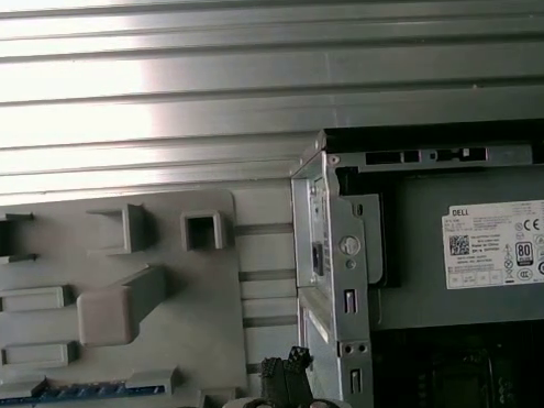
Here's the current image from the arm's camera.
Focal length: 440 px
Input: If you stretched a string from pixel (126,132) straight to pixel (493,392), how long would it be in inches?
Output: 14.9
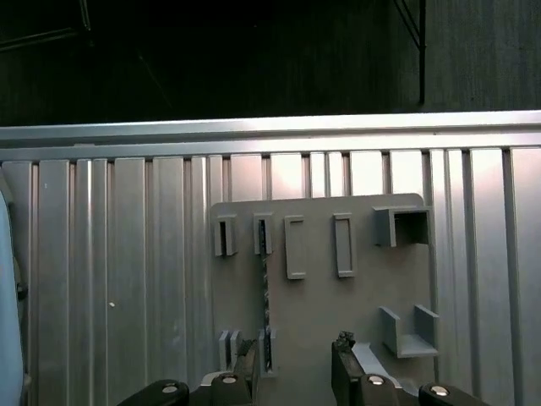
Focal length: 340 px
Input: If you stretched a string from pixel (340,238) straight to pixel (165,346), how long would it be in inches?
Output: 8.0
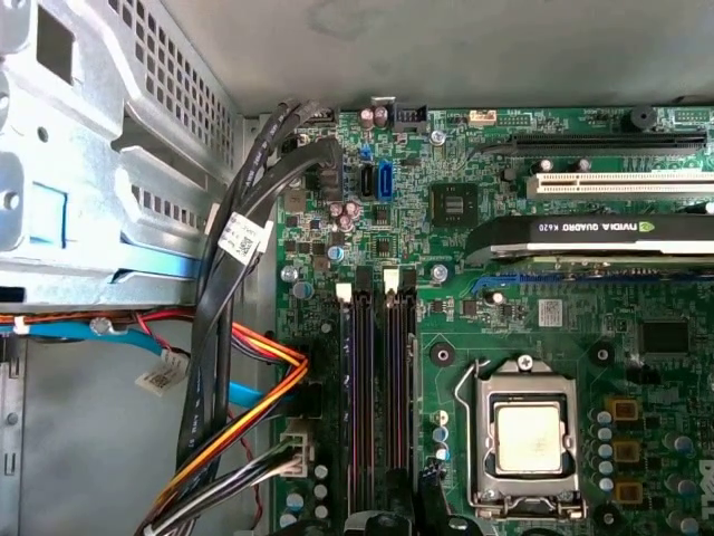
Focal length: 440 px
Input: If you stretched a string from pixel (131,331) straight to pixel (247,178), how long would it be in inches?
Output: 2.9
